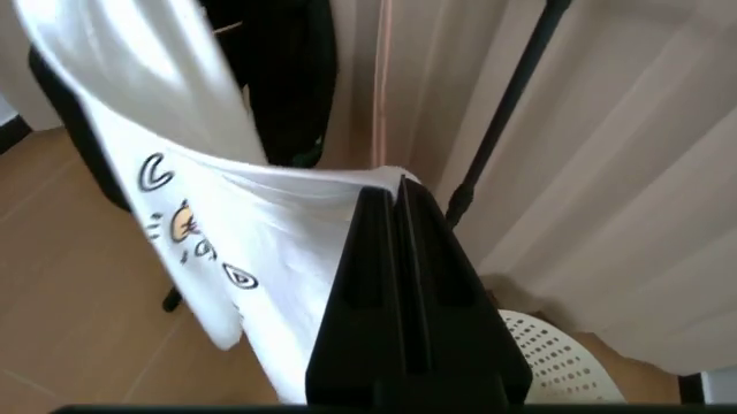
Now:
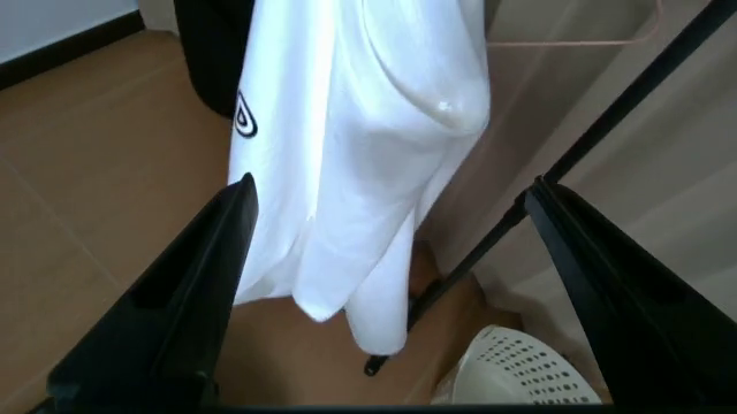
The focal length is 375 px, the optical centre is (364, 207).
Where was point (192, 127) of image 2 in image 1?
[113, 219]
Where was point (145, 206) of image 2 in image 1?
[86, 318]
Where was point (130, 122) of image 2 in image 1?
[41, 236]
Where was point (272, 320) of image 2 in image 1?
[258, 386]
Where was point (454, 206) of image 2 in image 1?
hidden
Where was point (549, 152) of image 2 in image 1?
[460, 150]
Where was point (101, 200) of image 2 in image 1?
[33, 329]
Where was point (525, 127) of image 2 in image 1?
[433, 133]
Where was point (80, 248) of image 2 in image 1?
[21, 391]
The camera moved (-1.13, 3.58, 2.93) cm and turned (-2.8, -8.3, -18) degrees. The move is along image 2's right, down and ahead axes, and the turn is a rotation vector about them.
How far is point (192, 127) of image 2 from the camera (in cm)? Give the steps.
In image 1: (113, 219)
Lens distortion: small
With the camera's turn undone = (113, 219) rotated by (2.8, 8.3, 18) degrees = (194, 136)
Disparity in y = 136 − 127 = 9 px, too small to triangulate
Depth by eye ≈ 151.2 cm
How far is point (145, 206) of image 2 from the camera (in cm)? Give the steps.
In image 1: (86, 318)
Lens distortion: small
With the camera's turn undone = (86, 318) rotated by (2.8, 8.3, 18) degrees = (148, 215)
Disparity in y = 215 − 206 = 9 px, too small to triangulate
Depth by eye ≈ 129.7 cm
